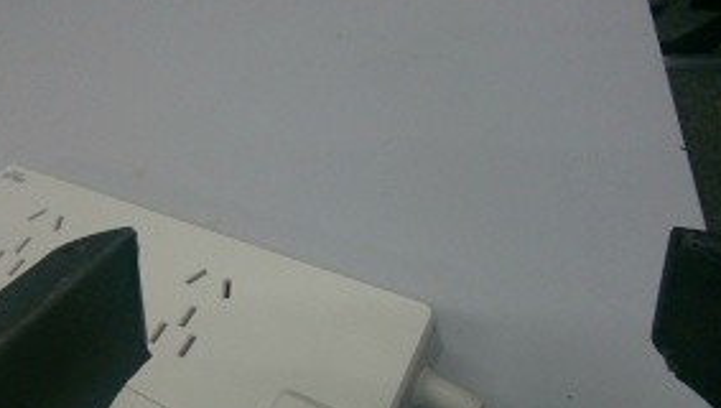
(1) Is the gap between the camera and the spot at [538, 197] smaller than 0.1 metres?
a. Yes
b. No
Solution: b
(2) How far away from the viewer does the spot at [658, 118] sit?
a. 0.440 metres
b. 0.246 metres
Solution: b
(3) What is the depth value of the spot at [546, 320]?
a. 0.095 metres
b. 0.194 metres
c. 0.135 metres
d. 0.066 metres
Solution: b
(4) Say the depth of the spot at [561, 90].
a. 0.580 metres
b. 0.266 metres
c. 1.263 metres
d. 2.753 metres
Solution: b
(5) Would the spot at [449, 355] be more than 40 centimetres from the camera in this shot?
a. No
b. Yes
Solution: a
